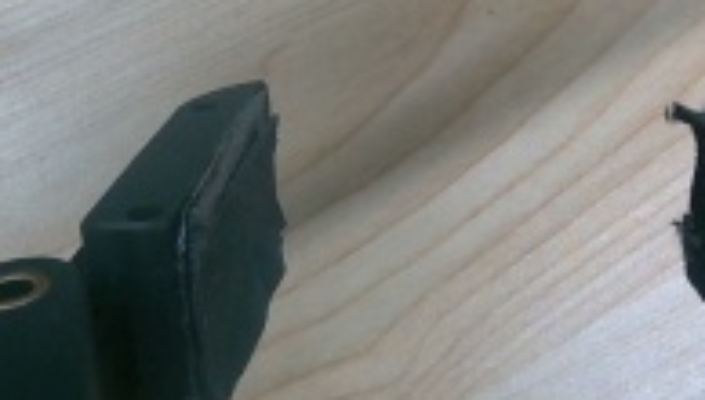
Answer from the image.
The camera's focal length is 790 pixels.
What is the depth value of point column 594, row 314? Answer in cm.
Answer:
Around 17.0 cm.
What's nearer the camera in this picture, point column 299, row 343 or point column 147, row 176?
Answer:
Point column 147, row 176.
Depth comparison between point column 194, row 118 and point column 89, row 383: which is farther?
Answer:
Point column 194, row 118.
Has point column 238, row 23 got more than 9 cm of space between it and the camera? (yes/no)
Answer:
Yes.
